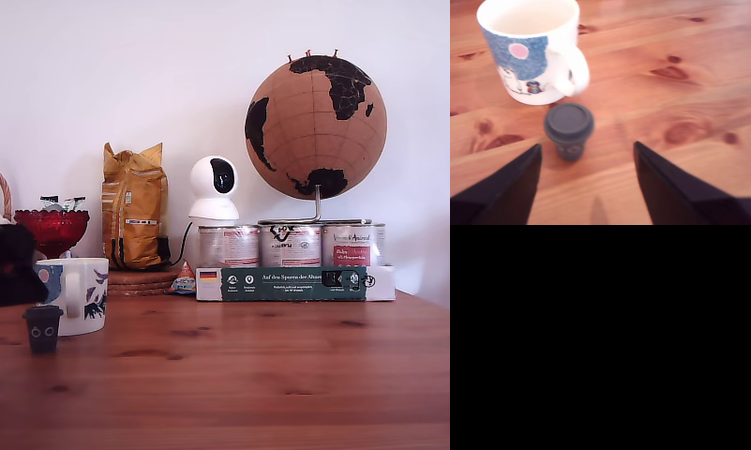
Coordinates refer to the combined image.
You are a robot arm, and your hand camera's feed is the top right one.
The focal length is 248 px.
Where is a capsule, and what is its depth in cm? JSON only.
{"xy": [569, 129], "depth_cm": 16.8}
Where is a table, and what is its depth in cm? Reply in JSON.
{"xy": [685, 43], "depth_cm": 31.4}
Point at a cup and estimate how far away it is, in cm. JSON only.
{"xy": [531, 43], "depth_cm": 18.1}
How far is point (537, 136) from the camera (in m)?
0.214
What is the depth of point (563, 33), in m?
0.187
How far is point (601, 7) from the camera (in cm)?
38.2
